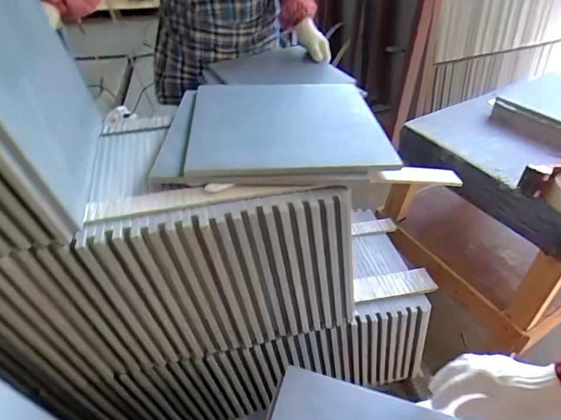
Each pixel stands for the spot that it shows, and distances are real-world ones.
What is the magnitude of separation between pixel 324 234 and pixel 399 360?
490 mm

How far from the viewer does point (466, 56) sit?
1.75 meters

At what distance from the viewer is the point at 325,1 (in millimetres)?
1478

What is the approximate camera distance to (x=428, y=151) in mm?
950

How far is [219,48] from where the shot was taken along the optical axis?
4.251 ft

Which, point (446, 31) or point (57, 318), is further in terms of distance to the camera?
point (446, 31)

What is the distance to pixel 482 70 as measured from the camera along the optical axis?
184.3cm

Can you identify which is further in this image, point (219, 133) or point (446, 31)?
point (446, 31)

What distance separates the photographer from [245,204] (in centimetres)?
53.8

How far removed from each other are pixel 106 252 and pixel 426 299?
1.971 ft

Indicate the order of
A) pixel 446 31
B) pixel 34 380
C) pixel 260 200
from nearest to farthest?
1. pixel 260 200
2. pixel 34 380
3. pixel 446 31

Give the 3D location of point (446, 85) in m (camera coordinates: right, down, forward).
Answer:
(0.735, -0.550, 1.789)

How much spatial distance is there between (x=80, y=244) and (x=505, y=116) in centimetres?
102.2

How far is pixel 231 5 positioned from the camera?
1.27m

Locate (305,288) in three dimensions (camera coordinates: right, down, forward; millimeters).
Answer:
(42, 136, 686)

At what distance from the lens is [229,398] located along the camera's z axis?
0.83 m

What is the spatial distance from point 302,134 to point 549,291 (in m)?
0.85

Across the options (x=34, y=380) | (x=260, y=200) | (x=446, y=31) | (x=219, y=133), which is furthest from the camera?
(x=446, y=31)

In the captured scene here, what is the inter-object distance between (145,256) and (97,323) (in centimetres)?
14.6

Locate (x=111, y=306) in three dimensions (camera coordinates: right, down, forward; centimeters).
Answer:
(-24.0, 13.9, 56.6)

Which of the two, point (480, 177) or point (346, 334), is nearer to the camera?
point (346, 334)

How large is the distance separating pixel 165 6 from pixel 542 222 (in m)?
1.24

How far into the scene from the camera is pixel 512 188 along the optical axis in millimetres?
851
